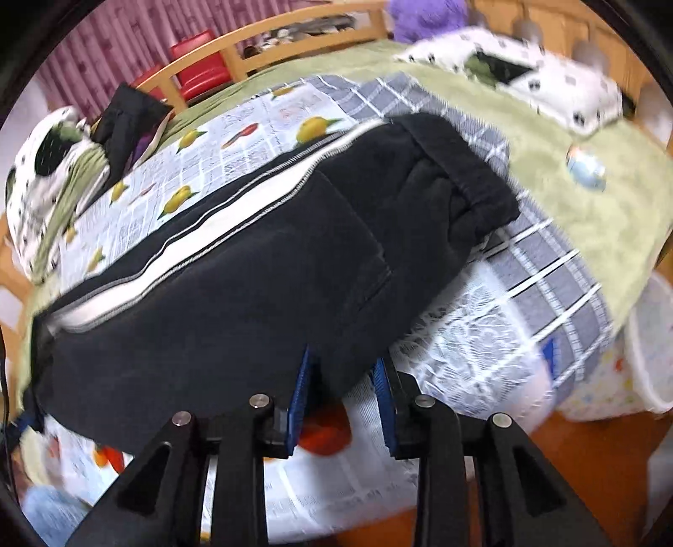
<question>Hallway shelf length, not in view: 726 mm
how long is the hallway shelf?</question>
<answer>The hallway shelf is 726 mm long.</answer>
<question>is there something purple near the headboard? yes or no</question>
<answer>Yes, a fuzzy purple item sits at the top of the view by the wooden rail.</answer>
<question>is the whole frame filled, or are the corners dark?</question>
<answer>The corners are dark, with a rounded black border like a wide-angle lens gives.</answer>
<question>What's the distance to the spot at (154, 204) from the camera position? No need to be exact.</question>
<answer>approx. 14 inches</answer>
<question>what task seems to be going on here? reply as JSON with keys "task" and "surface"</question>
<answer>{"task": "handling or folding a garment", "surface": "bed"}</answer>
